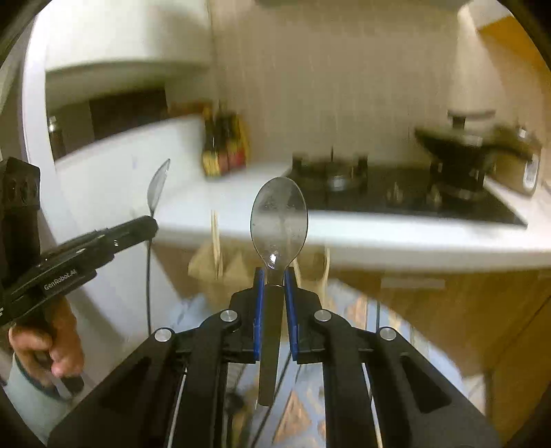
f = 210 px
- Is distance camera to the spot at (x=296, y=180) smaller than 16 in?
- No
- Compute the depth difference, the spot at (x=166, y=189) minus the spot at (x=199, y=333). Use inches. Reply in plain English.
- by 22 in
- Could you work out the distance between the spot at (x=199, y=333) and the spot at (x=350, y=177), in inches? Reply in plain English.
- Best guess: 22 in.
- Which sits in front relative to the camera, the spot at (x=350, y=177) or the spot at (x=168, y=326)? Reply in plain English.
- The spot at (x=168, y=326), I think.
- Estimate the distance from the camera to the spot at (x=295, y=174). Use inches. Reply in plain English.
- About 25 in from the camera.
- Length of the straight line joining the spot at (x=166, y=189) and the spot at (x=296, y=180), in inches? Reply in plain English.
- About 17 in, straight-line.
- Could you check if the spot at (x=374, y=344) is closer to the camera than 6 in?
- Yes
